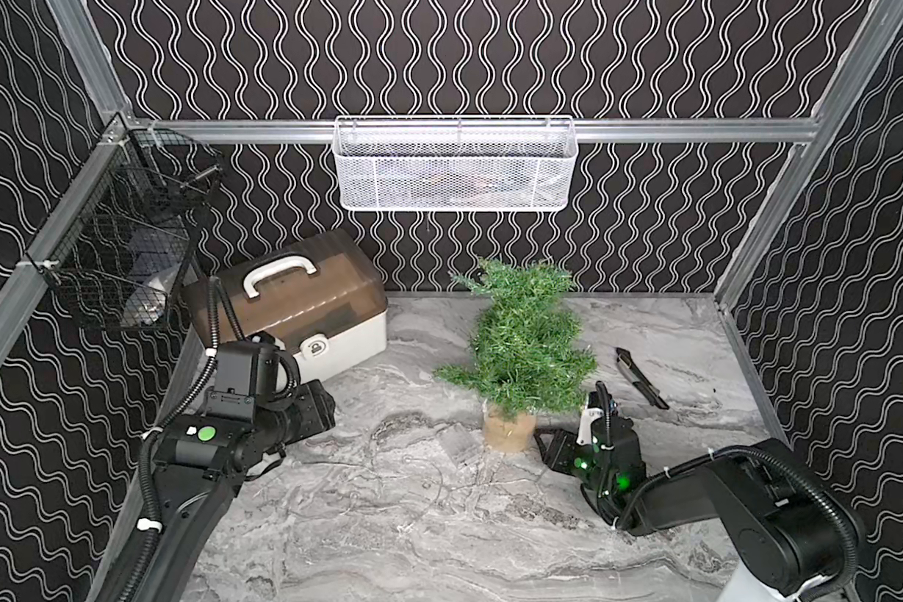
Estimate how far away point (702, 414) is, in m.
1.035
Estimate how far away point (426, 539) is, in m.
0.890
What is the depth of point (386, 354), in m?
1.120
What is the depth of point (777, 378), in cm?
108.6
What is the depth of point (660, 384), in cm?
108.2
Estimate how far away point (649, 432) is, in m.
1.008
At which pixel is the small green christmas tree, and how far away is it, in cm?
(528, 358), 76.1 cm
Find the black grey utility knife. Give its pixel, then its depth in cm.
(627, 367), 108.7 cm
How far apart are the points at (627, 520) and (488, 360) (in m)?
0.289
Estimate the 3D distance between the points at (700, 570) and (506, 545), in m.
0.303
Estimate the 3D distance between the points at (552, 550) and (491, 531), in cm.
10.0
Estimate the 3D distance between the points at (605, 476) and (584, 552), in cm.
17.5
